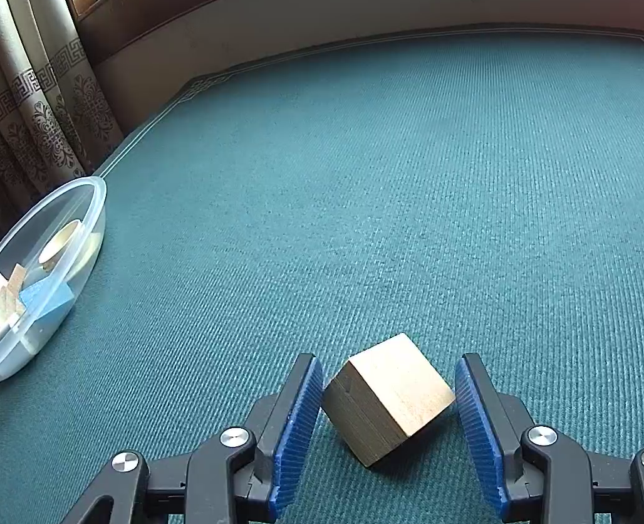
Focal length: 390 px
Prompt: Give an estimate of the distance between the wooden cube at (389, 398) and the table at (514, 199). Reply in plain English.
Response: approx 12.7 centimetres

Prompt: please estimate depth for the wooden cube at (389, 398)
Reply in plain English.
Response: Maybe 10.3 centimetres.

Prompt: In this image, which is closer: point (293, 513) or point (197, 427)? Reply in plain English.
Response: Point (293, 513) is closer.

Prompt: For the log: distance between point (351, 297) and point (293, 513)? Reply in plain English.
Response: I get 9.3 centimetres.

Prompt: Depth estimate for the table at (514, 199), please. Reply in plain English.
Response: The depth is 17.5 centimetres.

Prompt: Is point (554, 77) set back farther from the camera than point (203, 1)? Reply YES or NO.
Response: NO.

